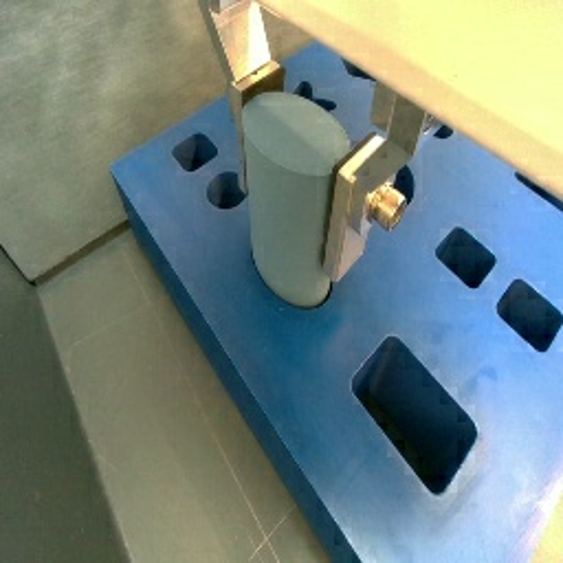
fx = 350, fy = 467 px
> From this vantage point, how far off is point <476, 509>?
114 millimetres
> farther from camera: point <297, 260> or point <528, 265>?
Point <528, 265>
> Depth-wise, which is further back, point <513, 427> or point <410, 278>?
Point <410, 278>
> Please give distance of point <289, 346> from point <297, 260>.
28 millimetres
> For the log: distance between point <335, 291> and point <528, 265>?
93 millimetres
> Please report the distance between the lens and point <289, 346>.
143 millimetres
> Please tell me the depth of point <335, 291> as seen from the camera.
155 millimetres
